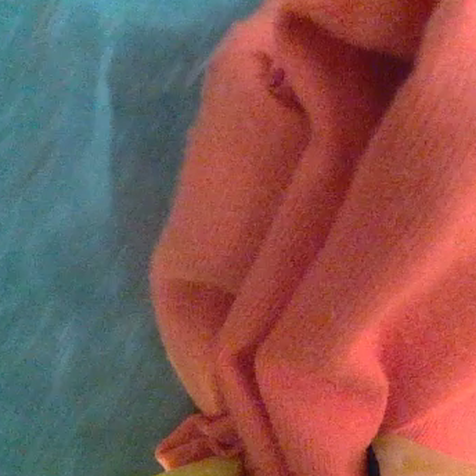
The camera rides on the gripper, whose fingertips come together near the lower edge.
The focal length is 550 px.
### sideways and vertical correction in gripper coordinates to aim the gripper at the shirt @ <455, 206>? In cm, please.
2.2cm to the right, then 4.5cm up

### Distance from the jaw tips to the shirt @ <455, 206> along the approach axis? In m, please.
0.006m

